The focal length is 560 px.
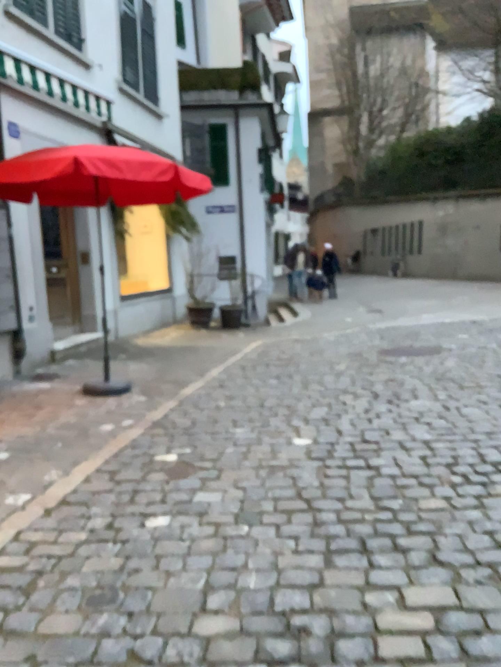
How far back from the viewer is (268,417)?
4.21 m

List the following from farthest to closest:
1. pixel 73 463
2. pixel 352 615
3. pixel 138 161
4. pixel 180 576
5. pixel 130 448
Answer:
pixel 138 161
pixel 130 448
pixel 73 463
pixel 180 576
pixel 352 615

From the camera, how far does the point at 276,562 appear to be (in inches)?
89.2

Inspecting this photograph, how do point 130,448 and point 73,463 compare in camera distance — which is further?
point 130,448

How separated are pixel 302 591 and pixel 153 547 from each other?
2.38ft

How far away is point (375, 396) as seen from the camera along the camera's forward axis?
4.63m

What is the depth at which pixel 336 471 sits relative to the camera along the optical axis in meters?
3.14

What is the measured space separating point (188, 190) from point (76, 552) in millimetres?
2987

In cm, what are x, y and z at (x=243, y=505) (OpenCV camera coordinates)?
(-3, 90, 280)

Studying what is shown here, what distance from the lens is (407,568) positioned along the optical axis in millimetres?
2158

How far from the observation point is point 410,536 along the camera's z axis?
2391mm

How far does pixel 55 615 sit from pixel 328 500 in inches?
53.3

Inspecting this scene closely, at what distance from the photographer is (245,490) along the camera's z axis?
9.77 feet

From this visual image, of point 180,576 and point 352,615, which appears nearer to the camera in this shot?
point 352,615

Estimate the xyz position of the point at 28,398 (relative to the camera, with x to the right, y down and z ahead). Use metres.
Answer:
(-1.89, 0.62, 4.78)

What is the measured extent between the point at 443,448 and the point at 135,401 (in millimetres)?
2531

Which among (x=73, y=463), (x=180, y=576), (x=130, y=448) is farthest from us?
(x=130, y=448)

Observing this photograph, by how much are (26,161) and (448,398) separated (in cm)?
375

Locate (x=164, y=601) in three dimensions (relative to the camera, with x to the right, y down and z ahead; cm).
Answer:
(-31, 102, 206)

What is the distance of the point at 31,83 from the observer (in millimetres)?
3828

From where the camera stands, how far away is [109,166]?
419cm

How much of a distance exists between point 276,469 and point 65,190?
8.48 feet
